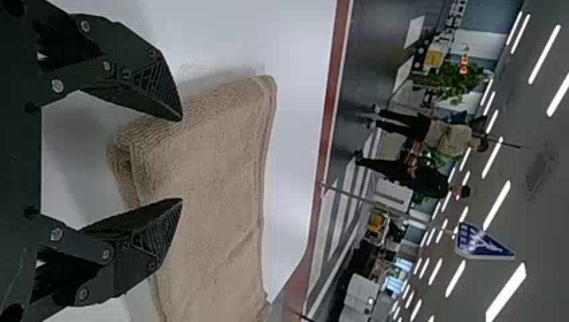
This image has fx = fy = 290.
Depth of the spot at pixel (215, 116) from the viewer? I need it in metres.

Its depth is about 0.242m.

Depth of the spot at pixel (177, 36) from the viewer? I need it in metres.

Its depth is about 0.224m.

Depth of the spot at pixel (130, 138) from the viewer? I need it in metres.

Its depth is about 0.197m.

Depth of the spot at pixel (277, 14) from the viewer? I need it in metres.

Its depth is about 0.325m.

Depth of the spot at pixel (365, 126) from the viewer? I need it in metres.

Its depth is about 5.081m.

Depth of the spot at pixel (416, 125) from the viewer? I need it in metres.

Its depth is about 4.899m.

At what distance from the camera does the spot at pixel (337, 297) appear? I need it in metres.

8.200m.

